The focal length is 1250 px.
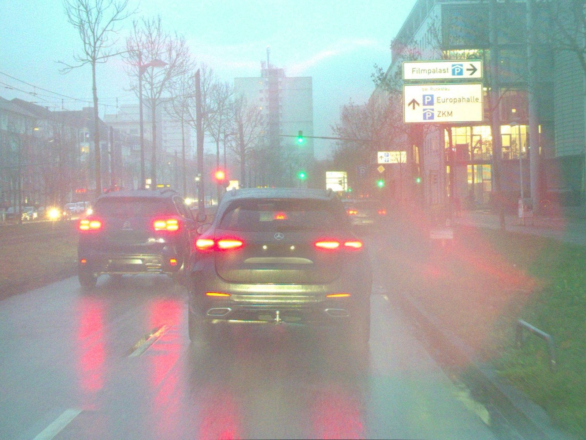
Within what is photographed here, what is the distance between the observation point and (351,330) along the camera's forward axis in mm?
11824

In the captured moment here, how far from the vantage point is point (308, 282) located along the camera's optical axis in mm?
11839

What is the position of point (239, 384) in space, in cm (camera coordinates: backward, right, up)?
(-1177, -50, -153)

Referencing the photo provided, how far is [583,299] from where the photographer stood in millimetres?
15684

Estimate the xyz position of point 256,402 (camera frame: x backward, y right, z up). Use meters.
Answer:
(-11.73, -0.34, -1.69)

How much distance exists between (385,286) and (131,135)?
9.43m

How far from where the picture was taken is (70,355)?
1181 cm

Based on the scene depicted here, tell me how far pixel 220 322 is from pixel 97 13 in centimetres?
2622

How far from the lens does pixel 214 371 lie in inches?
464

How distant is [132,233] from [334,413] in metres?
9.23

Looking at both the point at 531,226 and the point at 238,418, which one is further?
the point at 531,226

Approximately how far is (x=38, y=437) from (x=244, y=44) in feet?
78.2

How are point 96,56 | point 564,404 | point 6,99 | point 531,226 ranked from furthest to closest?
point 96,56 > point 531,226 > point 6,99 > point 564,404

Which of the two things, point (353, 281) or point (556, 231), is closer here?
point (353, 281)

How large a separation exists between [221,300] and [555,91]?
20.6 metres

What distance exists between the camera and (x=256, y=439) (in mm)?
11641

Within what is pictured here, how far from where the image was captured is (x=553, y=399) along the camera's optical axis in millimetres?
8443

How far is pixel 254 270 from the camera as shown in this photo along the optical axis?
11.8 metres

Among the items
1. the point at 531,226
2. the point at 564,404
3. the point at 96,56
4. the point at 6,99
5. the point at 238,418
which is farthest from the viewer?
the point at 96,56

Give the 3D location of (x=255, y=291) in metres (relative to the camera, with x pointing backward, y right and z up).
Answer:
(-11.86, -0.35, -0.67)

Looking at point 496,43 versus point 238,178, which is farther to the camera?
point 496,43

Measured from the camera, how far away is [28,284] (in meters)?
20.4

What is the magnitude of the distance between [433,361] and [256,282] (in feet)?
5.95
